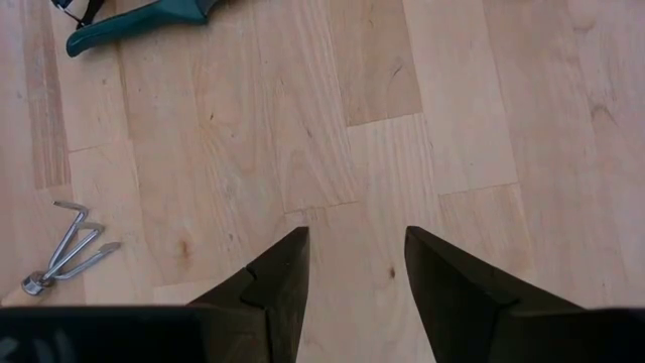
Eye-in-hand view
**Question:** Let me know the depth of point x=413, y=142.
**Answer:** 0.198 m

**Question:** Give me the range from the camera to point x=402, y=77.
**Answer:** 0.201 m

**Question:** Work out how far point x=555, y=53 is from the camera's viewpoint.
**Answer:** 0.193 m

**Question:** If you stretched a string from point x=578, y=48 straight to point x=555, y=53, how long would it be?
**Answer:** 0.013 m

